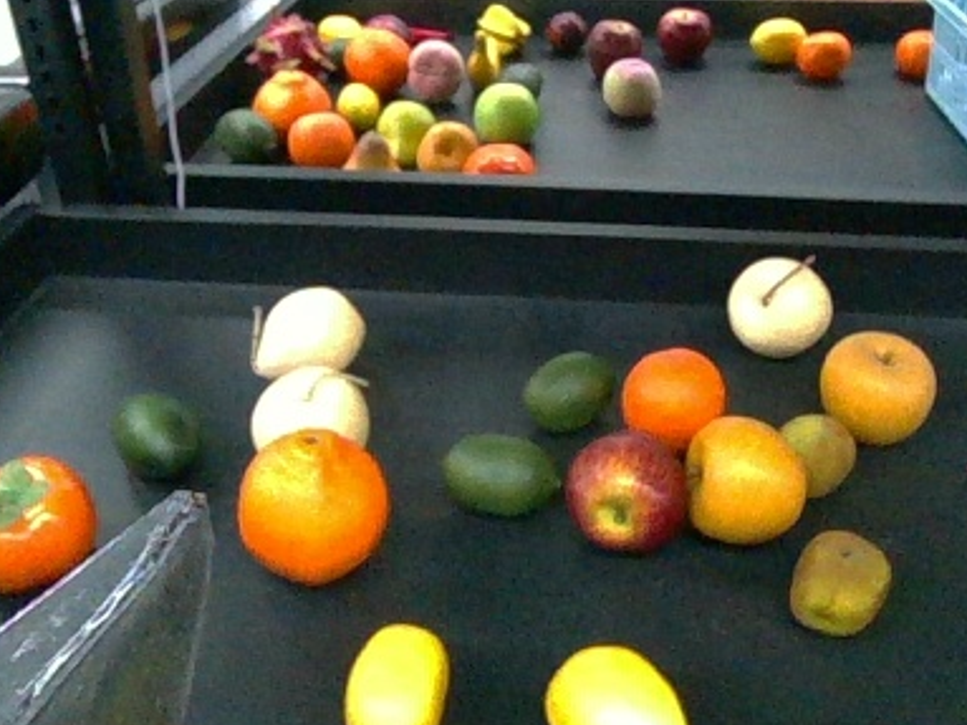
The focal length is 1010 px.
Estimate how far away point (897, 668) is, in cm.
61.1
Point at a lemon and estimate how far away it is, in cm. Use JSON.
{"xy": [619, 721], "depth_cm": 53.3}
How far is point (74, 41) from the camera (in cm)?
95.9
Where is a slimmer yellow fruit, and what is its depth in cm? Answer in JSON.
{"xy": [397, 693], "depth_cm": 55.0}
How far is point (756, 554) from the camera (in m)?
0.692
